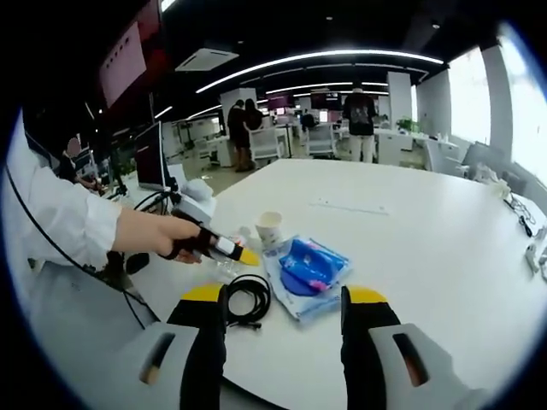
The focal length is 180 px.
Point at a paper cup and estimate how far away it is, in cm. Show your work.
Pixel: (268, 225)
Endpoints: (268, 212), (269, 248)
Size in pixels = √((269 − 268)² + (248 − 212)²) = 36 px
Actual size ≈ 9.1 cm
Depth = focal length × actual size / size in pixels = 180 × 9.1 / 36 = 45.5 cm
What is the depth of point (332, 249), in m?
0.427
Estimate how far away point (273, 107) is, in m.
3.312
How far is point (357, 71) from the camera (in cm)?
405.5
